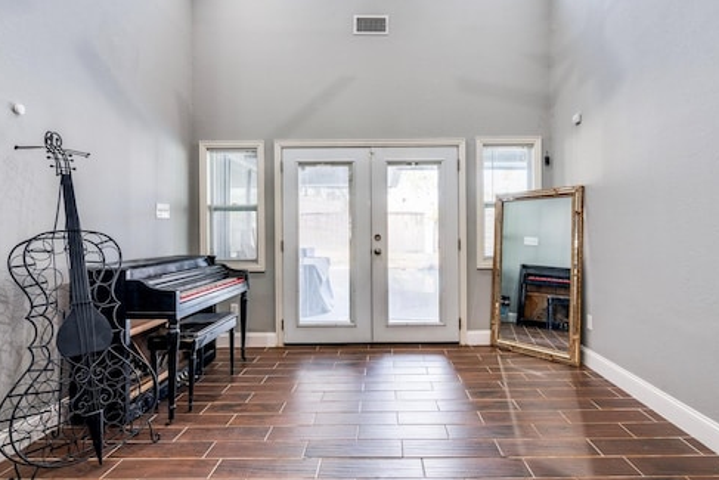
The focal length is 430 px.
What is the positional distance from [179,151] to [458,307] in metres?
3.10

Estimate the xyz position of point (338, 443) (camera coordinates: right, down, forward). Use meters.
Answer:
(-0.10, 1.10, 2.36)

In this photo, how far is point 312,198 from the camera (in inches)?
171

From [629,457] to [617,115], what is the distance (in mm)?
2276

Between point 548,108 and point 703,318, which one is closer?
point 703,318

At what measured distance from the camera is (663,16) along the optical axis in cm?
251

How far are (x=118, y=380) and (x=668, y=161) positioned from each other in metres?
3.52

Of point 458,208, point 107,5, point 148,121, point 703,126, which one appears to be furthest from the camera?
point 458,208

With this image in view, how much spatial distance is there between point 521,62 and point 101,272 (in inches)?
159

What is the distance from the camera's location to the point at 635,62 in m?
2.80

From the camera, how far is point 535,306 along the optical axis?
12.8ft

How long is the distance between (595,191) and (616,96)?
0.74 metres

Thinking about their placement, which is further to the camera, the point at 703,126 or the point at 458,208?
the point at 458,208

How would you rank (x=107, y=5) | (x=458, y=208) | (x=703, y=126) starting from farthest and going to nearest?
(x=458, y=208)
(x=107, y=5)
(x=703, y=126)

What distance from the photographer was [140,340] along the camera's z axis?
3.05m

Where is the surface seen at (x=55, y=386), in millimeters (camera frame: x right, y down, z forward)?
(-1759, 848, 2615)

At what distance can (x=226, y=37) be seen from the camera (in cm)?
433

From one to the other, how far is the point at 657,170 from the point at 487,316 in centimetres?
214

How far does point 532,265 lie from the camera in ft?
12.9

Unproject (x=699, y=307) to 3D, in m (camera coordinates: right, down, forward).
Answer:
(1.89, 0.38, 2.28)

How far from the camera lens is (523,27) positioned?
4.18m

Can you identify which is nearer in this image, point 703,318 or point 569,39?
point 703,318

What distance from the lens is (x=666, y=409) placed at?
8.32ft
